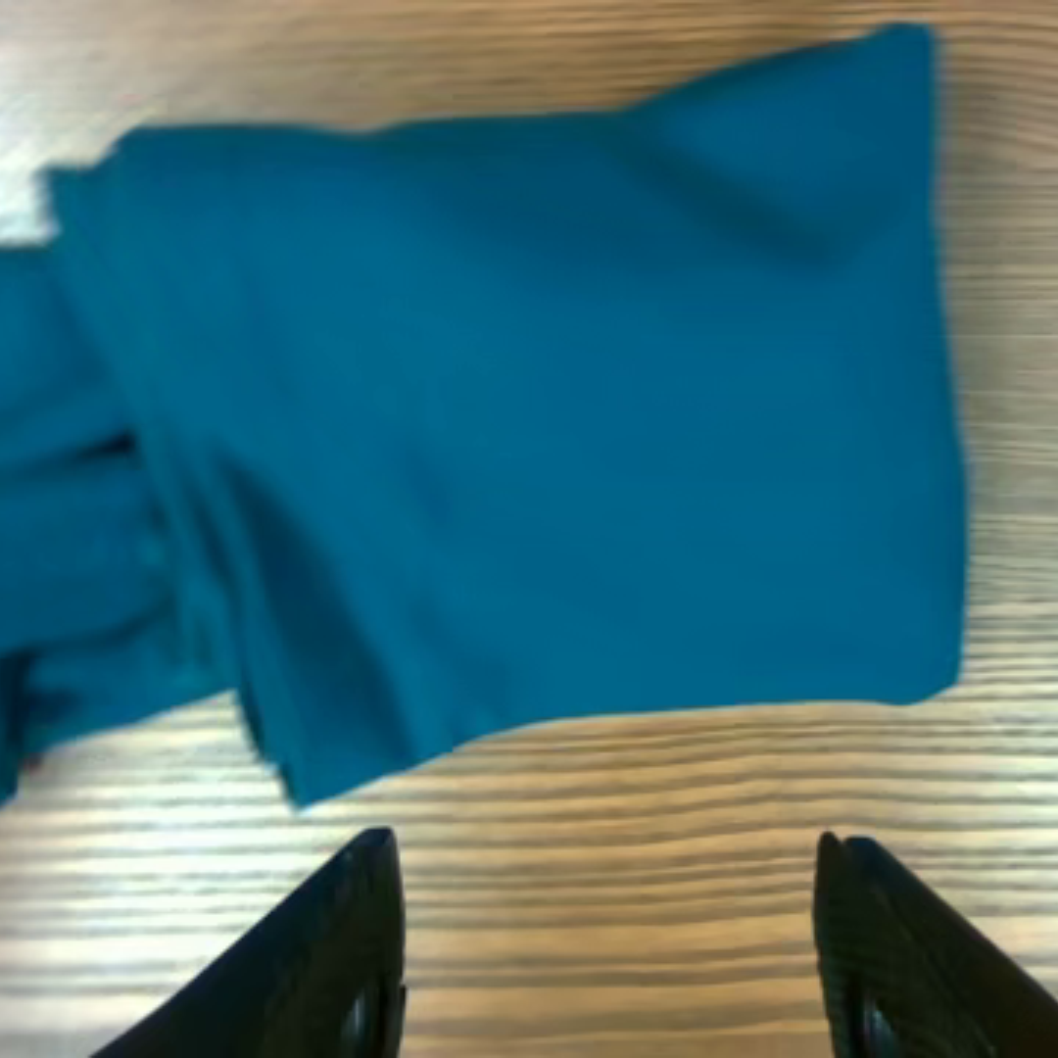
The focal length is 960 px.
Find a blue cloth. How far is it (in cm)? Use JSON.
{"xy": [427, 439], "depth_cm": 23.6}
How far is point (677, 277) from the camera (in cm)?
21.9
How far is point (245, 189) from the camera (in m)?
0.21
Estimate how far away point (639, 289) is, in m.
0.22
